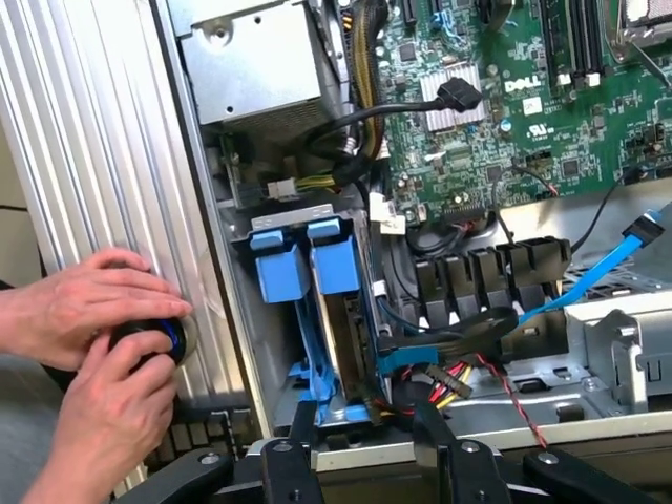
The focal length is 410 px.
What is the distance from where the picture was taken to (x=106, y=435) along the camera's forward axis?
332mm

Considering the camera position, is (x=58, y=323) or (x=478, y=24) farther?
(x=58, y=323)

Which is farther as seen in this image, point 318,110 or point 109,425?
point 109,425

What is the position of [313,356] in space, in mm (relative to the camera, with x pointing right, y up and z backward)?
(-14, -62, -258)

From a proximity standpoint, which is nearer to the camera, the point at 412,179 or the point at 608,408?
the point at 608,408

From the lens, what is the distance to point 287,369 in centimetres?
27.2

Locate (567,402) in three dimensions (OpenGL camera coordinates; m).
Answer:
(0.137, -0.086, -0.242)

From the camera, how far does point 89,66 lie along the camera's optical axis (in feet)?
1.256

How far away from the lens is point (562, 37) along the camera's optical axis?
29.3 centimetres

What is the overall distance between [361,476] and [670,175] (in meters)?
0.322

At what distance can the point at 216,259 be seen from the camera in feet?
0.699

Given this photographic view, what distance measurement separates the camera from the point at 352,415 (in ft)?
0.744

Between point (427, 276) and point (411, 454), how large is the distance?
0.112 metres

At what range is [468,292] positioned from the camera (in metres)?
0.276

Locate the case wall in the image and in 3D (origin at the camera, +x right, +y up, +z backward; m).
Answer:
[105,137], at (-0.222, 0.116, -0.396)

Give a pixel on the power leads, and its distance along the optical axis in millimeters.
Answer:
(446,383), 188 millimeters

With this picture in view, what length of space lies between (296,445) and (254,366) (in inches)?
5.21

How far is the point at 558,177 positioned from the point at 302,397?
0.855ft

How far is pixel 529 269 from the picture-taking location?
0.271m
